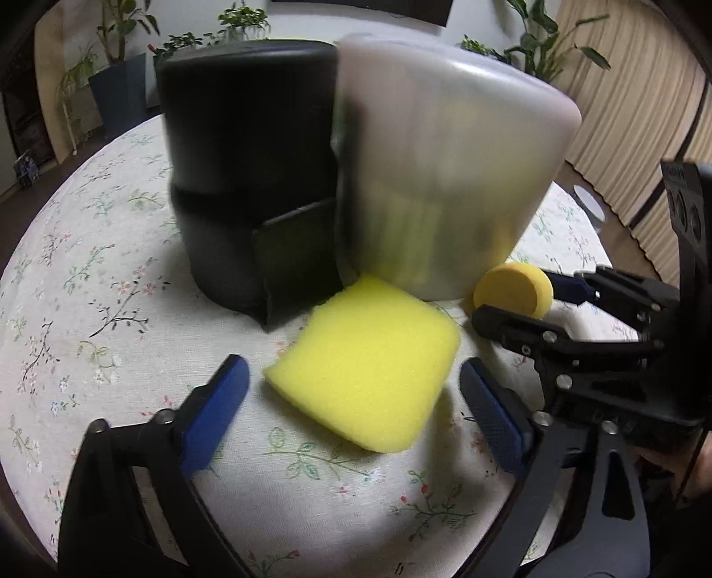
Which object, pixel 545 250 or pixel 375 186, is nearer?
pixel 375 186

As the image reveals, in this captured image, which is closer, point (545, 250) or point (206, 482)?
point (206, 482)

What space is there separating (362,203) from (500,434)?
100 millimetres

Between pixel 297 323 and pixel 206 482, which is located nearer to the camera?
pixel 206 482

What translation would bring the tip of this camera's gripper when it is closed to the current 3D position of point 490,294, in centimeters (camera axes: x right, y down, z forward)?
(7.3, -2.9, 0.3)

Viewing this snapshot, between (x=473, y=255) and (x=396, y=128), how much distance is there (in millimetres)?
73

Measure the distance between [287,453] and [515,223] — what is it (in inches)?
5.62

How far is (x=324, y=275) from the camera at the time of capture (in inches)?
4.96

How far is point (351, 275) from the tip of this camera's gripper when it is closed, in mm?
43

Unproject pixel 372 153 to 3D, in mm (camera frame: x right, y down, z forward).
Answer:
(7, -47, 90)

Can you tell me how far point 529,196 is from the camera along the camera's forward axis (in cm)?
9.9

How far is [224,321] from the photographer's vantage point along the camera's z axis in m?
0.123

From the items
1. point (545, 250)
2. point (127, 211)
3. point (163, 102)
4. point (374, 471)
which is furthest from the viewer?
point (545, 250)

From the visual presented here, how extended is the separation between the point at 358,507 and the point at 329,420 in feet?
0.146

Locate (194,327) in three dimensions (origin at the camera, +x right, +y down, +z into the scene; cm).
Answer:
(-7.8, 2.1, 11.8)

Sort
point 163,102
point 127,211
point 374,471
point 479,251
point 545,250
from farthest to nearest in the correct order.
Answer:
point 545,250
point 127,211
point 479,251
point 374,471
point 163,102

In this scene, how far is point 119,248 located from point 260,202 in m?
0.137

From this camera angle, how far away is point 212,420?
0.074 metres

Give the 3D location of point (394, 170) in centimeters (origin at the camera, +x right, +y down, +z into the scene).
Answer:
(1.4, -4.0, 8.9)

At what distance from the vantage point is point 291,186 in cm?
8.8

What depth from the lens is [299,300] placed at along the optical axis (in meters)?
0.125

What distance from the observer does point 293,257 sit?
4.17 inches

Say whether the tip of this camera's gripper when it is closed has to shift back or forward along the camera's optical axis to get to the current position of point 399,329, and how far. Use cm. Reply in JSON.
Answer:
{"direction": "back", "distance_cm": 2.4}

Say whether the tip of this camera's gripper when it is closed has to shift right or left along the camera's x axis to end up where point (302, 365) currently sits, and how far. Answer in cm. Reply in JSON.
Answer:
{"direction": "left", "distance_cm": 1.8}

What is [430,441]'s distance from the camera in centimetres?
10.4

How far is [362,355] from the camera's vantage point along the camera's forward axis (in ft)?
0.321

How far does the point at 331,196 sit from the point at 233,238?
40 millimetres
